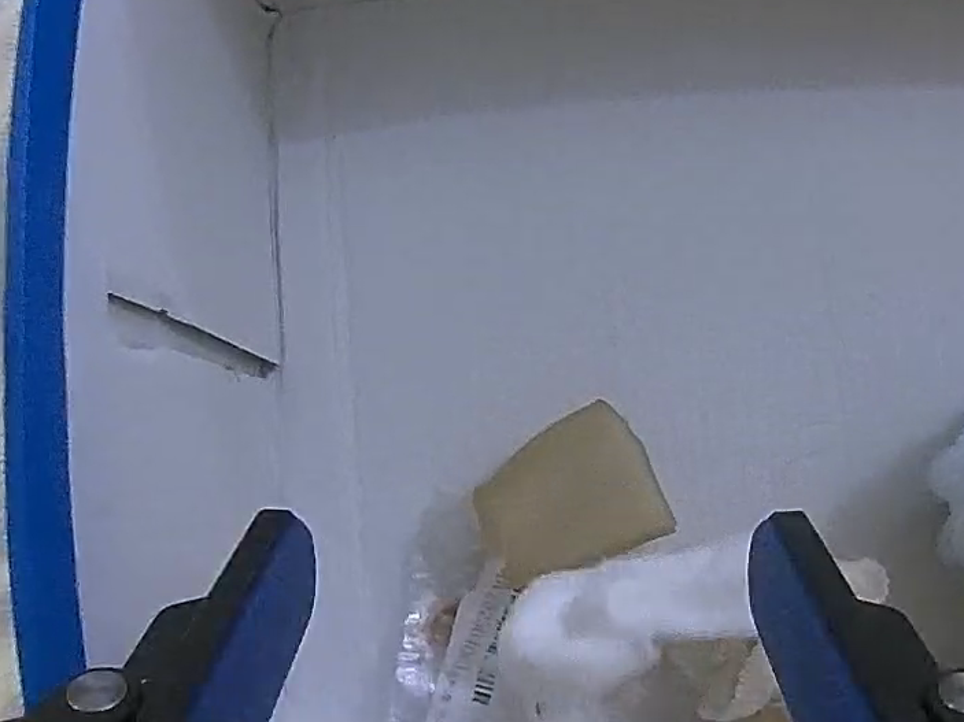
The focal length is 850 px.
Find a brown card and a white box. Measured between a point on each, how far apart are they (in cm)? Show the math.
Brown card: at (576, 493), depth ≈ 18.9 cm
White box: at (679, 137), depth ≈ 22.5 cm
Offset across the image ≈ 9.3 cm
Depth offset = 22.5 - 18.9 = 3.6 cm
Total distance = √(offset across the image² + depth offset²) = √(9.3² + 3.6²) = 10.0 cm
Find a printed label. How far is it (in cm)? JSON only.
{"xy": [466, 651], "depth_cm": 19.1}
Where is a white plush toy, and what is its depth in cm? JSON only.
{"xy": [610, 624], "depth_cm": 16.1}
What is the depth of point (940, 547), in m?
0.20
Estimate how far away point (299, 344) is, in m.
0.22
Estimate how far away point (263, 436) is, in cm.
20.0
